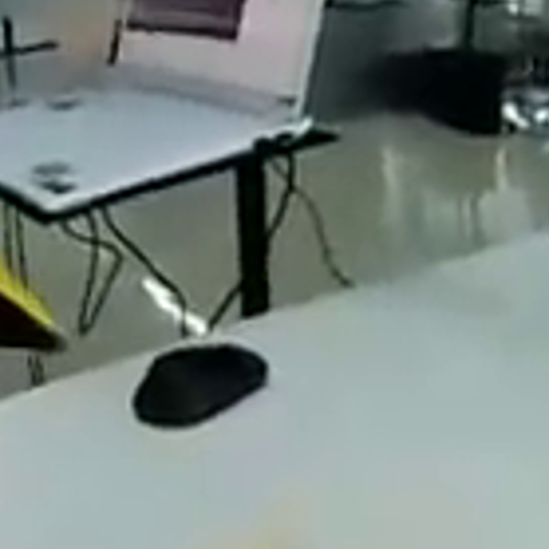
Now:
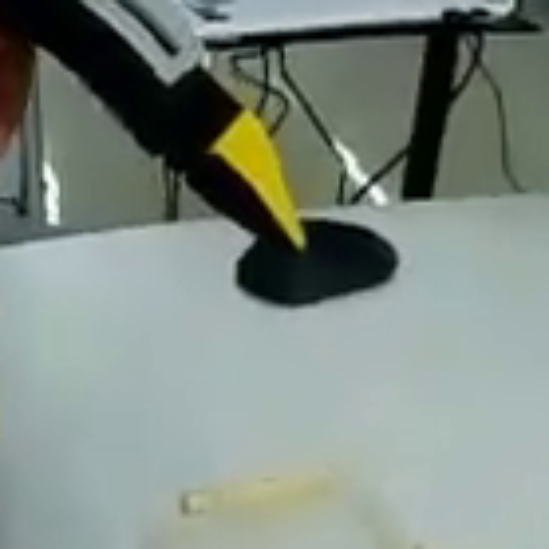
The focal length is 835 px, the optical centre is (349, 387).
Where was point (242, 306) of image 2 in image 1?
[147, 435]
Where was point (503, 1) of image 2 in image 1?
[302, 120]
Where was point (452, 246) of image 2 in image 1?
[312, 343]
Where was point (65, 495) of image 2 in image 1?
out of view
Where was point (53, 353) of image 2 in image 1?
[0, 510]
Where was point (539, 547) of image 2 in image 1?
out of view
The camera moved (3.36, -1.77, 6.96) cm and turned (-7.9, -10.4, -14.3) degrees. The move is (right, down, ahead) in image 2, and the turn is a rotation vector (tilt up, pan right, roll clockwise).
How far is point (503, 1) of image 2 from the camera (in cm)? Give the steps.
In image 1: (302, 120)
Lens distortion: too large to triangulate
Depth by eye: about 57.5 cm
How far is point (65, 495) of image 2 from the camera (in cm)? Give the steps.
In image 1: out of view, so can't triangulate
Depth by eye: about 35.4 cm
